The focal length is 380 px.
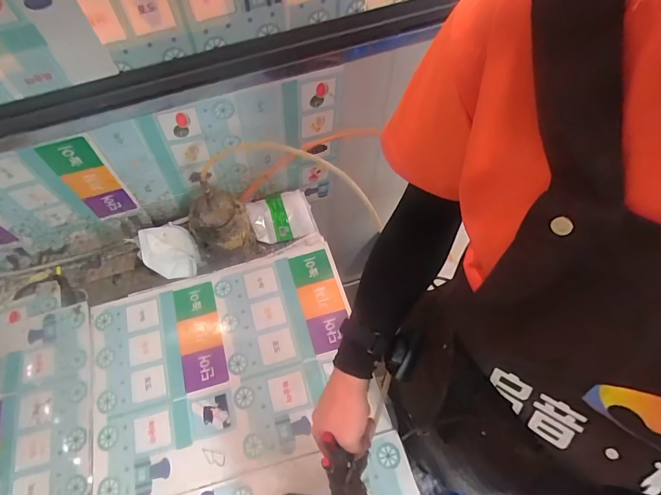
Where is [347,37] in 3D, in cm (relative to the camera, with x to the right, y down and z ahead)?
(2.5, -35.9, 65.0)

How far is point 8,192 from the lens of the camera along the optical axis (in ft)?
2.110

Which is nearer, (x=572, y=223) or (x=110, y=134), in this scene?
(x=572, y=223)

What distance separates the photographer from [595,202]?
0.810ft

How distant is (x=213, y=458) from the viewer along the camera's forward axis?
0.650m

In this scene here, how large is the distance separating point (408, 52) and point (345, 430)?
642mm

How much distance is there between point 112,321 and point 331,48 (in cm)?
68.6

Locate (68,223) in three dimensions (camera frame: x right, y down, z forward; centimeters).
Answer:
(-56.8, -5.1, 75.8)

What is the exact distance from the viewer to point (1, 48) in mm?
458

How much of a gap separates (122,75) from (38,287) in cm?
54.4

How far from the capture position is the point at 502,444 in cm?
41.5

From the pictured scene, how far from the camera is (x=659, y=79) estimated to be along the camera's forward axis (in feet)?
0.669

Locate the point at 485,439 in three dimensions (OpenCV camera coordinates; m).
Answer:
(0.166, 0.210, 0.432)

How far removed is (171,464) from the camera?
0.640 meters

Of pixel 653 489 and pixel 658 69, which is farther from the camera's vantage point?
pixel 653 489

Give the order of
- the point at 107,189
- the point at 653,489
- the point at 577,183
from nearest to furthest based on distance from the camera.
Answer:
the point at 577,183, the point at 653,489, the point at 107,189

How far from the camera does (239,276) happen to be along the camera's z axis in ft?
2.637

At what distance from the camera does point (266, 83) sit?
0.658 meters

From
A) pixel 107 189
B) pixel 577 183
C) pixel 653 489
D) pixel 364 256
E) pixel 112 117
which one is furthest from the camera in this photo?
pixel 364 256

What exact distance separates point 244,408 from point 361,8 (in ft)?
2.373

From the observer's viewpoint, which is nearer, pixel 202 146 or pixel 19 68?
pixel 19 68

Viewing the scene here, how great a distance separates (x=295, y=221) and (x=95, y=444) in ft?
1.960

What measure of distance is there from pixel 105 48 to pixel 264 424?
661mm
